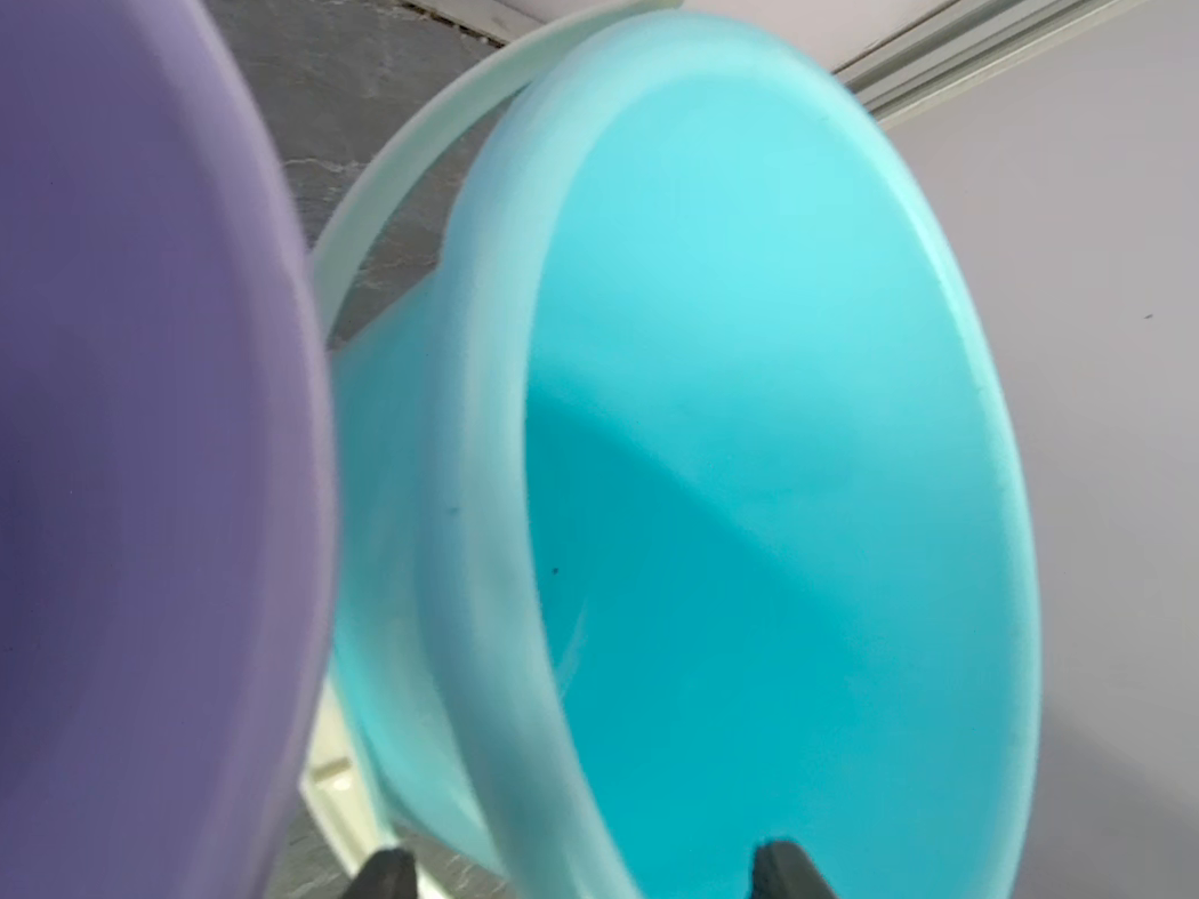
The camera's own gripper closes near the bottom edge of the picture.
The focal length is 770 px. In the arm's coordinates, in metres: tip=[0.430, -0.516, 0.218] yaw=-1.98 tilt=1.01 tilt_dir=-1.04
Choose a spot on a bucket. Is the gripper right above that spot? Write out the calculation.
Bucket: pixel (670, 278)
Going straight down, the gripper lands at: (536, 879)
Gap right in the picture ≈ 0.079 m
Gap up in the picture ≈ 0.124 m
Picture right, in the arm's axes = (cos(yaw), sin(yaw)) = (cos(-1.98), sin(-1.98)) = (-0.398, -0.917)
Picture up, in the arm's axes = (-sin(yaw), cos(yaw)) = (0.917, -0.398)
Move = gap right · picture right + gap up · picture up = 0.079 · (-0.398, -0.917) + 0.124 · (0.917, -0.398) = (0.082, -0.122) m
Target = tip + move = (0.430, -0.516) + (0.082, -0.122) = (0.512, -0.638) m
Distance to move = √(0.082² + (-0.122)²) = 0.147 m
Lined up (within 0.02 m)? 0.147 ≥ 0.02, so no
